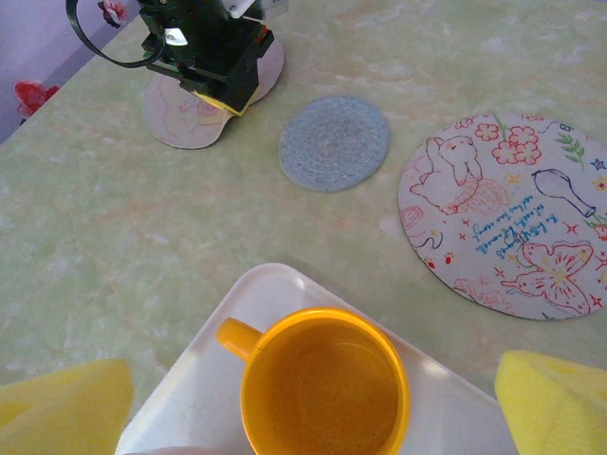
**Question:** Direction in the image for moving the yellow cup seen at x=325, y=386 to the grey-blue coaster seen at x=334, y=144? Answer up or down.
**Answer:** Up.

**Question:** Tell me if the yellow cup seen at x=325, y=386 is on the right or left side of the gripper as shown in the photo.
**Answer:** Right.

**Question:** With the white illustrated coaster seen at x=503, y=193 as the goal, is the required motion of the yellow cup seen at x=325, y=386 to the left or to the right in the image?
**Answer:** Right.

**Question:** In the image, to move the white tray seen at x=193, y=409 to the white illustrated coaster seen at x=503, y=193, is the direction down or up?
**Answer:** Up.

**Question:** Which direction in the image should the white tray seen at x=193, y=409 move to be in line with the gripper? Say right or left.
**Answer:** Right.

